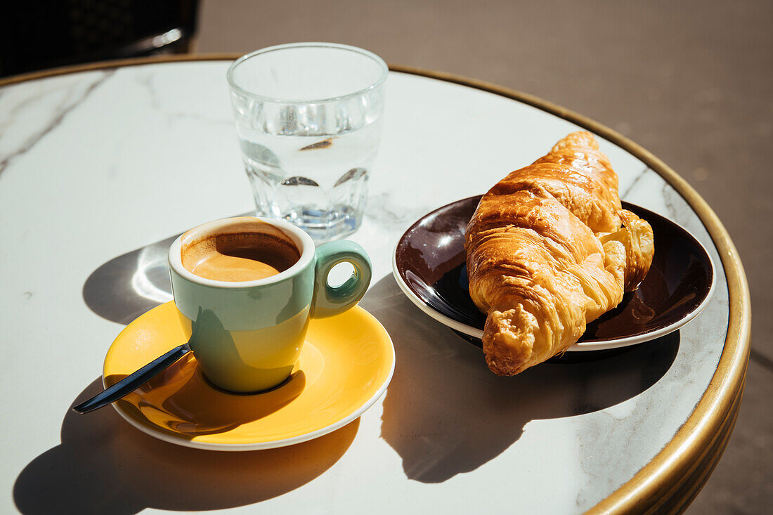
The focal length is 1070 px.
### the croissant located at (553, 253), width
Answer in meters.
0.079 m

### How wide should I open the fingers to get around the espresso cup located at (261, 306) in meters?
0.068 m

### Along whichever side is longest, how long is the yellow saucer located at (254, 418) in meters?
0.118 m

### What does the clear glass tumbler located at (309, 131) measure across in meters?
0.076 m

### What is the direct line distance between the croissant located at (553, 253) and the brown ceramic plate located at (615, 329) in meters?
0.043 m

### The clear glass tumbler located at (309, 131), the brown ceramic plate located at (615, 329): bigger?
The brown ceramic plate

